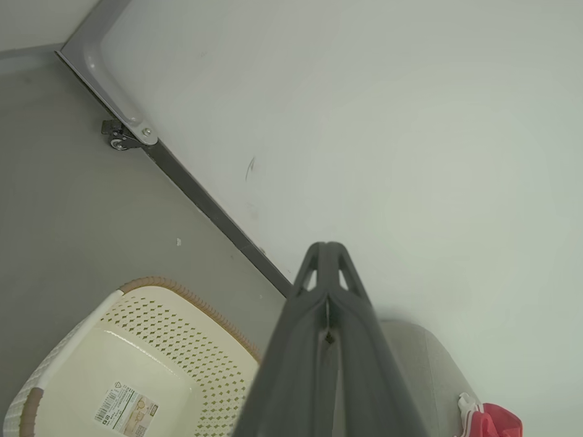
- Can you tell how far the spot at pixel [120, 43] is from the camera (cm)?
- 55.3 cm
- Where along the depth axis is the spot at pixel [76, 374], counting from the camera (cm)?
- 43.3 cm
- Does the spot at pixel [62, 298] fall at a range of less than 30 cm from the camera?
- Nope
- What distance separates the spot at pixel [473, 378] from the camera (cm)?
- 88.5 cm
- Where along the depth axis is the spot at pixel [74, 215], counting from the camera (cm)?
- 51.6 cm
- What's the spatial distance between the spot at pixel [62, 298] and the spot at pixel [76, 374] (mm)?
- 106 mm
